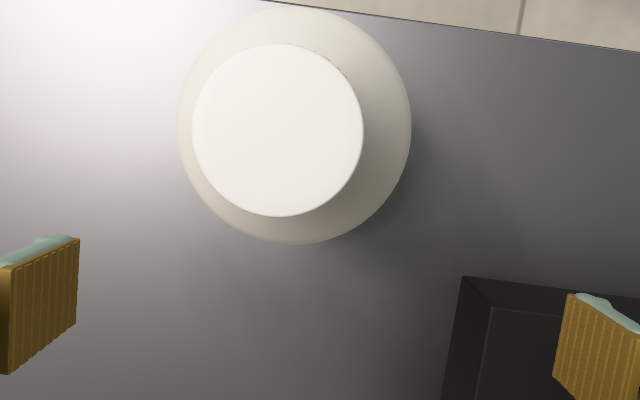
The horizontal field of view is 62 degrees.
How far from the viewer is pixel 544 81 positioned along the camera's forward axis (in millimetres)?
366

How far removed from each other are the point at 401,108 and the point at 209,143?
0.106m

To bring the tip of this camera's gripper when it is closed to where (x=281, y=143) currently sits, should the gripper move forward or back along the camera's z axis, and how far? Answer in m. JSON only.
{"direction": "back", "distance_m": 0.043}

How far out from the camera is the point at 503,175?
1.230 ft

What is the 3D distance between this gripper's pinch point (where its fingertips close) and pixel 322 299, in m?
0.194

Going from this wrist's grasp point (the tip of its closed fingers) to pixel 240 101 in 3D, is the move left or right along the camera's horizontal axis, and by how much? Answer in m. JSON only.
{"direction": "left", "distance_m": 0.023}

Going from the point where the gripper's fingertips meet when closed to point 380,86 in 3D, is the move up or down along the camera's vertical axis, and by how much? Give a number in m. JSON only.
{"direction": "up", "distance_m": 0.086}

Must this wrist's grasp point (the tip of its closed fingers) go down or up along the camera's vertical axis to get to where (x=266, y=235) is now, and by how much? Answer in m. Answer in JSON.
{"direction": "up", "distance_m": 0.023}

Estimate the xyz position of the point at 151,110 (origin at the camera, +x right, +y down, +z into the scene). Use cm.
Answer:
(-11.6, -6.2, 36.9)

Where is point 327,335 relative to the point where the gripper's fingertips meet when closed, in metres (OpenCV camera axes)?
(0.005, 0.060, 0.195)

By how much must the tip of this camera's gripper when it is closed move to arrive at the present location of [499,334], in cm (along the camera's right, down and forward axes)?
(9.6, 3.3, 9.0)

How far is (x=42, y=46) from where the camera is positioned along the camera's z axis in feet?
1.191

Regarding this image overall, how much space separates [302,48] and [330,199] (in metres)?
0.043

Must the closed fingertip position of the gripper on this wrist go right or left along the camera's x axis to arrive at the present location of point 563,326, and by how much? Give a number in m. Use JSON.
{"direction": "right", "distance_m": 0.088}

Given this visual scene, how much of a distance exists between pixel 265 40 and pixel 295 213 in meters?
0.087

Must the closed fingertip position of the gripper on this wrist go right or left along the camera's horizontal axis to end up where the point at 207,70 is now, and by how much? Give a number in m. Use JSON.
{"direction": "left", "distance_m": 0.047}

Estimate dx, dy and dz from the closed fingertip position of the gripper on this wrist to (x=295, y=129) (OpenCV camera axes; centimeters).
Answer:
(-0.7, -5.9, -4.4)

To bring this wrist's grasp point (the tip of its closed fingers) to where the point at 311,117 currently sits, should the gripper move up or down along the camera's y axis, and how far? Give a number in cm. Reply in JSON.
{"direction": "up", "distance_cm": 6.3}

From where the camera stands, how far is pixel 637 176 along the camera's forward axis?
375 millimetres

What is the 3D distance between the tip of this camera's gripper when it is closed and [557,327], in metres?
0.158
